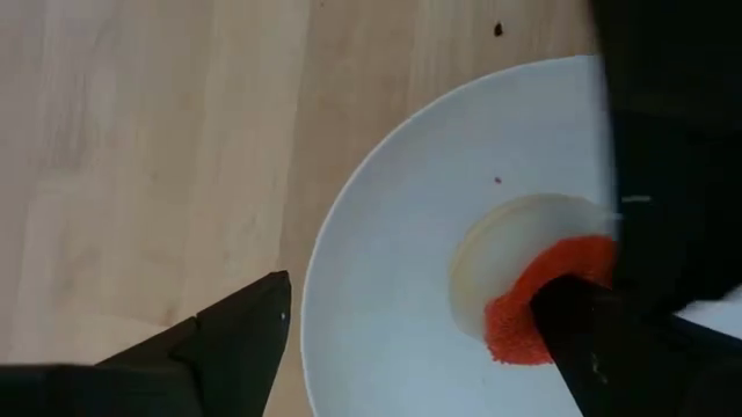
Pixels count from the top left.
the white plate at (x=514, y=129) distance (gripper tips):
73 millimeters
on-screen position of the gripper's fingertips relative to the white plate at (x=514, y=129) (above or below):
below
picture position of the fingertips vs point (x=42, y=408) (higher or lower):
higher
